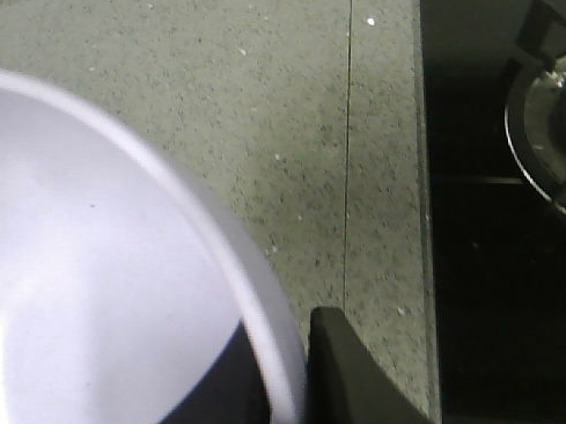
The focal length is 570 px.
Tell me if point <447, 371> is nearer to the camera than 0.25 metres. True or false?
false
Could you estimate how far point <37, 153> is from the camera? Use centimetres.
14 centimetres
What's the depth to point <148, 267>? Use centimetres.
14 centimetres
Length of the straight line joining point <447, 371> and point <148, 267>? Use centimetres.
27 centimetres
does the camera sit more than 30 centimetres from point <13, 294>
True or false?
false
